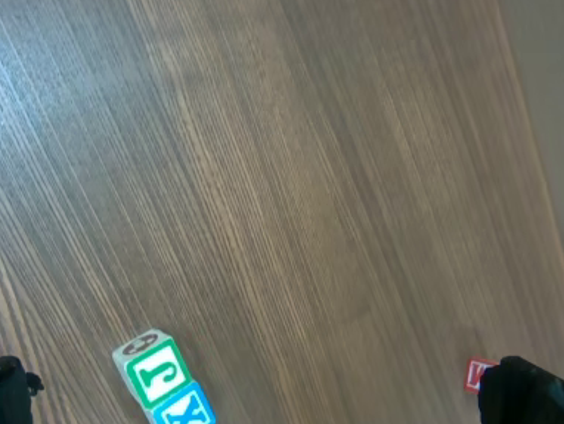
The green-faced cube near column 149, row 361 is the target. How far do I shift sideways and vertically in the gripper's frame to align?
0.061 m to the left; 0.113 m down

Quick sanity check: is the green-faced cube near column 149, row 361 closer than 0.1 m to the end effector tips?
No

